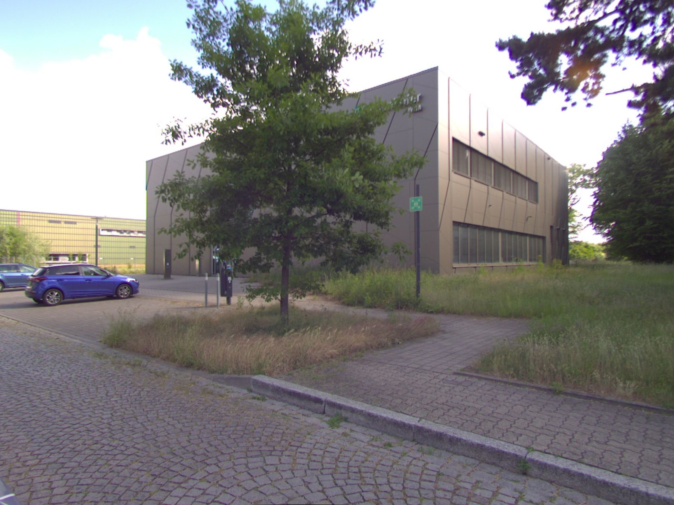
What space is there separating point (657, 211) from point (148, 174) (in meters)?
46.1

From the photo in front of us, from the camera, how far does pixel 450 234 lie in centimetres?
2043

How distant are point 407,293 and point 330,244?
18.4 feet

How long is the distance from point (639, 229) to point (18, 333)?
47.6 metres

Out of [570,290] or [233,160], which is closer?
[233,160]

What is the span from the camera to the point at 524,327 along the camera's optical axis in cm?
906

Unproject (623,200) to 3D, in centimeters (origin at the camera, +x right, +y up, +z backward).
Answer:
(2778, 495, -4312)

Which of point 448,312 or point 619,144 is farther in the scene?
point 619,144

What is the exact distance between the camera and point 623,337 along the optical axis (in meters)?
5.85

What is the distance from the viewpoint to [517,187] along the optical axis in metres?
30.0

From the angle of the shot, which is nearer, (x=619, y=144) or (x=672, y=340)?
(x=672, y=340)

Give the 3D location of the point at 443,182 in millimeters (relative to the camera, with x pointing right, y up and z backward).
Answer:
(4897, 3172, -19884)

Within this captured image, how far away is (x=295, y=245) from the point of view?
808 centimetres

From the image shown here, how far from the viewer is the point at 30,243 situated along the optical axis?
2356 inches

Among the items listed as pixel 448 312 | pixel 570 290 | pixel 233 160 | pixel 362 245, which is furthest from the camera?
pixel 570 290

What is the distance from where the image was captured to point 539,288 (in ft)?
51.9

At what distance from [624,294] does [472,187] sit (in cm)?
991

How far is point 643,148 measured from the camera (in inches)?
1665

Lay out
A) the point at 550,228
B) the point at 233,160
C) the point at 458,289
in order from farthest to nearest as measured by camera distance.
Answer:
1. the point at 550,228
2. the point at 458,289
3. the point at 233,160

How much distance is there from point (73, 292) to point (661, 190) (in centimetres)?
4887

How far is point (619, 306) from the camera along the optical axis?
35.8 feet

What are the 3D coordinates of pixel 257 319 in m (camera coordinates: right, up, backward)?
(-1.68, -1.36, -8.75)

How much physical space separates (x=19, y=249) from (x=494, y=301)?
70291mm
